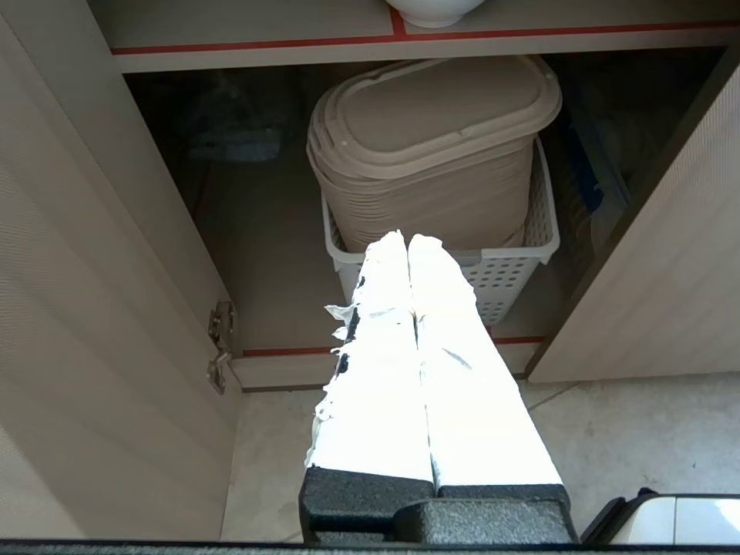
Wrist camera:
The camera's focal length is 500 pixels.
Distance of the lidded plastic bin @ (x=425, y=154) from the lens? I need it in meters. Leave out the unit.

0.467

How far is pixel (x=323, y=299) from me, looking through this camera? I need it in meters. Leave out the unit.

0.748

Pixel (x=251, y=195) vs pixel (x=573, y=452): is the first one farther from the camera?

Yes

